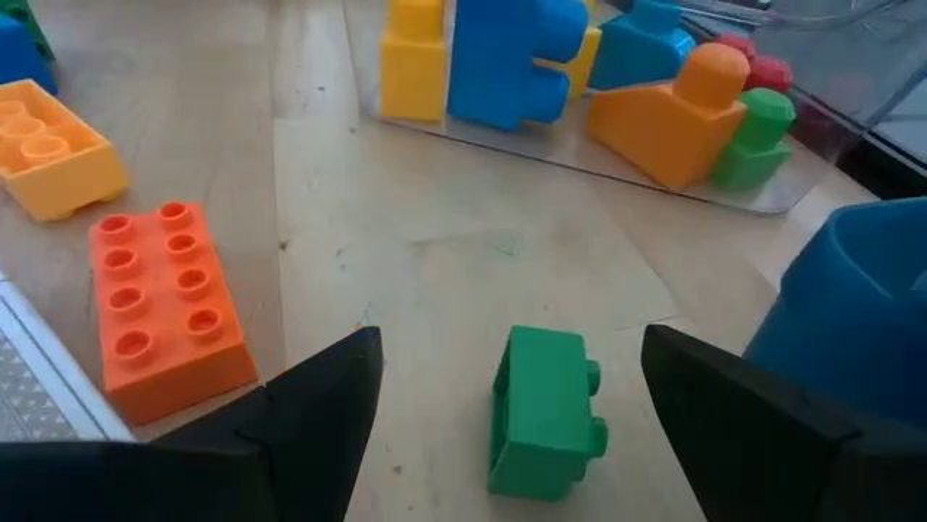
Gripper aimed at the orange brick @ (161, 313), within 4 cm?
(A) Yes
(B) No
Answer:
(B) No
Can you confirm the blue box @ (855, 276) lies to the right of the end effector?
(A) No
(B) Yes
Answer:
(B) Yes
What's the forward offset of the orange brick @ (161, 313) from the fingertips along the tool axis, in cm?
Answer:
1.6 cm
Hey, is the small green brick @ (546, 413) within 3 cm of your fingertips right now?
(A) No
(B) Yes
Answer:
(B) Yes
